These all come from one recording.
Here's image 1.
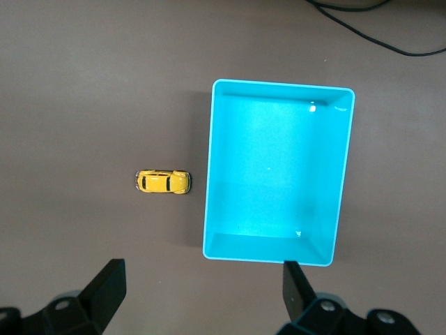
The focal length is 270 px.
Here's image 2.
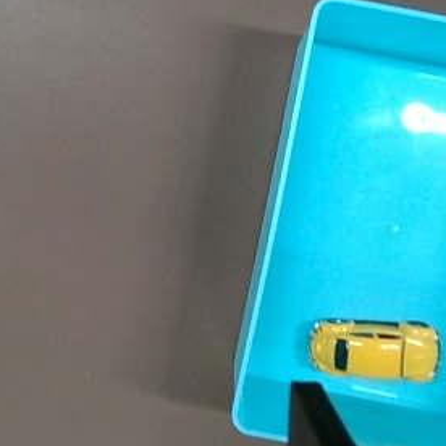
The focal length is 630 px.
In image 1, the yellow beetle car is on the left.
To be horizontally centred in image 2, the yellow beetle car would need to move left.
